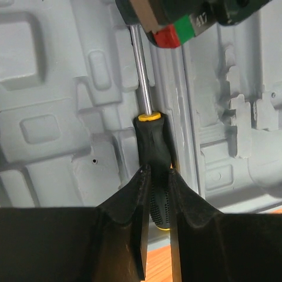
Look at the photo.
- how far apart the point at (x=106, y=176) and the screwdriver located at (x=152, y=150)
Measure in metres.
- 0.037 m
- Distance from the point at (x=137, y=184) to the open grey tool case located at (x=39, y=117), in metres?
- 0.077 m
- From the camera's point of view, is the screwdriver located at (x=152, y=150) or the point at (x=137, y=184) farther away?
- The screwdriver located at (x=152, y=150)
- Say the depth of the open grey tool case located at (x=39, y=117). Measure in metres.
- 0.143 m
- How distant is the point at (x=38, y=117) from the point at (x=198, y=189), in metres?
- 0.114 m
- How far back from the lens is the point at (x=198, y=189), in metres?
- 0.158 m
